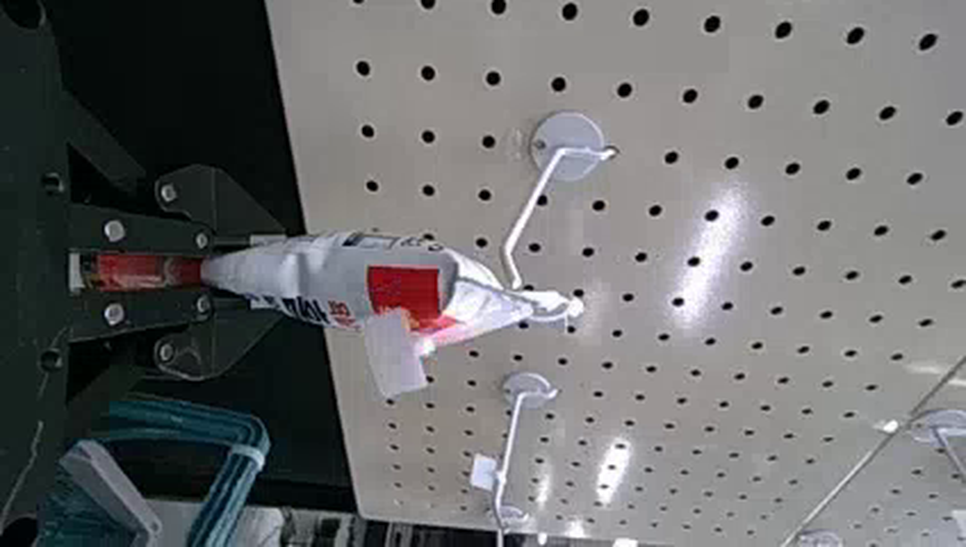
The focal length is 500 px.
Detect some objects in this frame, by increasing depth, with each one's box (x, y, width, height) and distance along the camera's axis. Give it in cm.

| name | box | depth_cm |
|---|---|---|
| white metal hook | [501, 112, 119, 177] | 22.8 |
| white pegboard | [267, 0, 699, 545] | 26.7 |
| white metal hook | [474, 372, 84, 175] | 33.5 |

